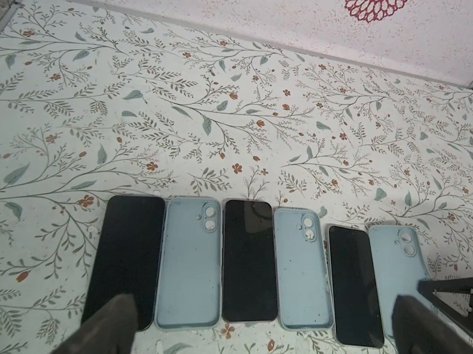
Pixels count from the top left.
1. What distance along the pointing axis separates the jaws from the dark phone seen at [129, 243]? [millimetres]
196 mm forward.
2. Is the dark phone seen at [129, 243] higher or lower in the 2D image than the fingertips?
In the 2D image, the dark phone seen at [129, 243] appears higher than the fingertips.
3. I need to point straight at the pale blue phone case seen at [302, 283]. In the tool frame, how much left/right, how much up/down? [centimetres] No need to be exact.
It's 6 cm right and 23 cm down in the gripper's frame.
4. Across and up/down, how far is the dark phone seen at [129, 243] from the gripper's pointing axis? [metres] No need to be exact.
In the gripper's own frame, pointing the fingers straight at the dark phone seen at [129, 243] calls for a shift of 0.16 m left and 0.15 m down.
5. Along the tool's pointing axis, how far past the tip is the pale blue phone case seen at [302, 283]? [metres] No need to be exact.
Looks like 0.20 m.
